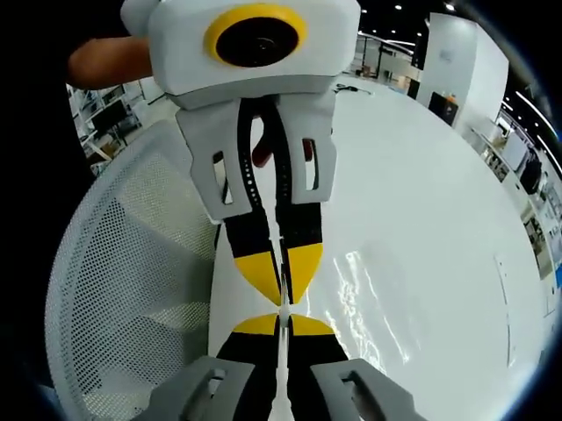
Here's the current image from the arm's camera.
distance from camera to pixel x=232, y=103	7.7 centimetres
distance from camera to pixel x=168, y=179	22.4 centimetres
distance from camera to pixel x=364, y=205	28.1 centimetres
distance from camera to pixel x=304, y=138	9.1 centimetres
